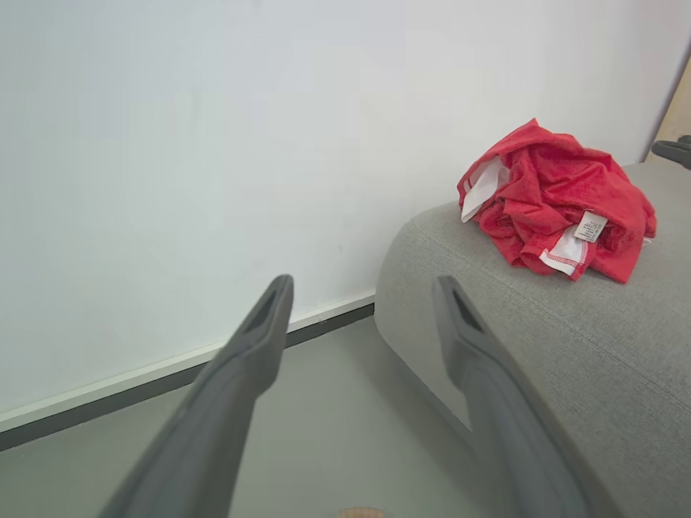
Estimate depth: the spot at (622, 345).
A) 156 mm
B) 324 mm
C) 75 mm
B

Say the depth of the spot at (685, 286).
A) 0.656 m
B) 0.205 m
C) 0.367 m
C

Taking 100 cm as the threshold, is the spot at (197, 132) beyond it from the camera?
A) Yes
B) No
B

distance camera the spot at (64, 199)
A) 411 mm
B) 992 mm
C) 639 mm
A

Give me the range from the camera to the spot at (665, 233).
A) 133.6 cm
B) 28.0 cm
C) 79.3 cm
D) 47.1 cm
D

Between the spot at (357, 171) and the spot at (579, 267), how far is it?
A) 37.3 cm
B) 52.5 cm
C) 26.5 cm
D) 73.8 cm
A

